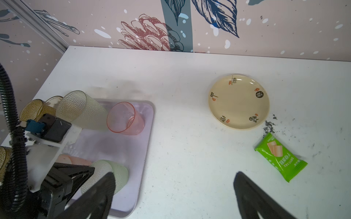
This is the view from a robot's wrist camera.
Aligning the TCP with the cream round plate at (238, 101) requires a shift to the right.
Aligning the TCP with the green snack packet at (279, 157) requires a shift to the right.
Along the tool axis, the cream round plate at (238, 101) sits beyond the tool tip by 24.6 cm.
The gripper's remaining advance to be level with the green snack packet at (279, 157) is 12.4 cm.
